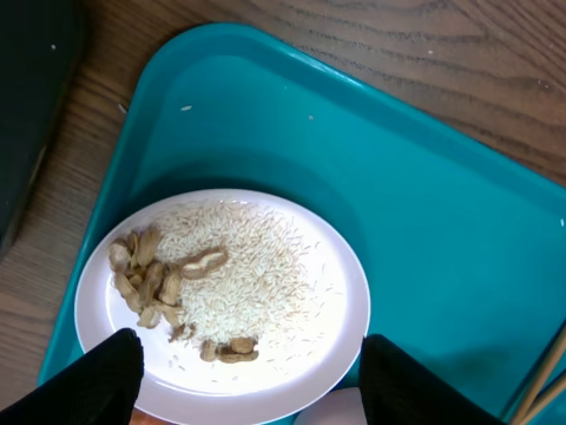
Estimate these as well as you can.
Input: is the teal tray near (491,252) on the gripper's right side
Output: Yes
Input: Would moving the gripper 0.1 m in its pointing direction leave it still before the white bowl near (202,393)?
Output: Yes
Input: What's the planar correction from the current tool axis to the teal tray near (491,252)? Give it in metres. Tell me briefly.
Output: Go 0.162 m to the right and 0.064 m down.
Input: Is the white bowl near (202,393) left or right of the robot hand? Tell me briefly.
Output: Hmm, left.
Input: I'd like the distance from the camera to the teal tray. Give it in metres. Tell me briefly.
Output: Depth: 0.257 m.
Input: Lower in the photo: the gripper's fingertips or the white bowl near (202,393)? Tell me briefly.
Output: The white bowl near (202,393) is lower in the photo.
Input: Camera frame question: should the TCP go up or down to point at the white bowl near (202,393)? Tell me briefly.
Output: Down, as the camera sees it.
